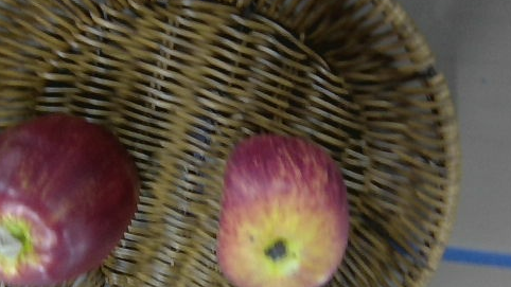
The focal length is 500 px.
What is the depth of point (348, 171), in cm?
26.9
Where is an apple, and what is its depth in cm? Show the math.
Pixel: (283, 223)
Edge pixels: (220, 211), (348, 223)
Size in the image = √((348 - 220)² + (223 - 211)²) = 129 px
True size ≈ 5.6 cm
Depth = focal length · true size / size in the image = 500 · 5.6 / 129 = 21.7 cm
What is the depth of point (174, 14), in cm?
24.1
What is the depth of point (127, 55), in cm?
25.2
